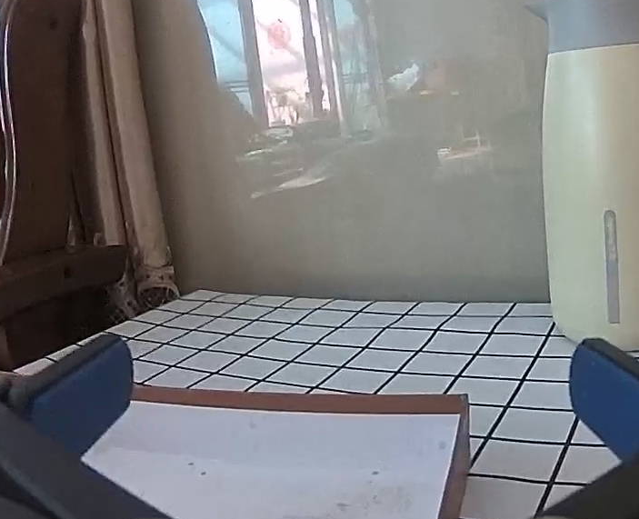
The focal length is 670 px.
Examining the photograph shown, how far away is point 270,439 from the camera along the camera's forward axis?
37.3 centimetres

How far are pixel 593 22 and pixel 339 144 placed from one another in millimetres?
326

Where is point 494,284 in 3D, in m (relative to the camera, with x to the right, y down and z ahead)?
(0.166, 0.026, 0.636)

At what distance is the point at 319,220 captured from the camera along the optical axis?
2.377 ft

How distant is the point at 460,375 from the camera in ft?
1.53

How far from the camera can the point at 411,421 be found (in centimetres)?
34.6

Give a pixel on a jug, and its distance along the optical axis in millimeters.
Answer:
[628,164], 418 millimeters

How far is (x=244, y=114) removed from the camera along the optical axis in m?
0.75

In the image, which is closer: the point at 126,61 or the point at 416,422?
the point at 416,422

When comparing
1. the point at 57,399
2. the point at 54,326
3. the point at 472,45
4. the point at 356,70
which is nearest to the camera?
the point at 57,399

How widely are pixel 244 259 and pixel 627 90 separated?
1.621 feet

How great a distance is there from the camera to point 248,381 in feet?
1.68

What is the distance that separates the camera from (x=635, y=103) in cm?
41.0

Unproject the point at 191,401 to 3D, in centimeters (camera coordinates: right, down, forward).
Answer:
(-7.5, 8.4, 38.9)

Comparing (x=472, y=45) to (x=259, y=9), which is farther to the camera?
(x=259, y=9)

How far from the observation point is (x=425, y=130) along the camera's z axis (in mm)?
638

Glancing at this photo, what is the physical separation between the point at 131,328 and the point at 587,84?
487mm

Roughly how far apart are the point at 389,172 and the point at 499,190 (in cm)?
11.4
